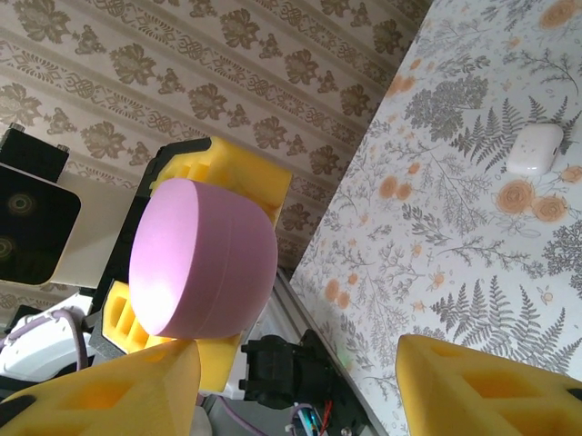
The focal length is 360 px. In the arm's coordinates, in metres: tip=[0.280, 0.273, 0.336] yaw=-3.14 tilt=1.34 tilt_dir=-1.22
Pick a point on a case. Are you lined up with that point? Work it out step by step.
Case: at (202, 259)
Where the gripper would land if it went straight down: (298, 352)
Error right in the picture ~ 0.013 m (as if seen from straight overhead; perspective puts the point's pixel left of the landing spot)
Error up in the picture ~ 0.010 m
Picture right, in the arm's axes = (cos(yaw), sin(yaw)) = (cos(-3.14), sin(-3.14)) = (-1.000, -0.002)
Picture up, in the arm's axes = (-sin(yaw), cos(yaw)) = (0.002, -1.000)
Move = error right * picture right + error up * picture up = 0.013 * (-1.000, -0.002) + 0.010 * (0.002, -1.000) = (-0.013, -0.010) m
Target = tip + move = (0.280, 0.273) + (-0.013, -0.010) = (0.267, 0.263) m
Distance to move = sqrt((-0.013)**2 + (-0.010)**2) = 0.016 m
Lined up (within 0.02 m)? 0.016 < 0.02, so yes
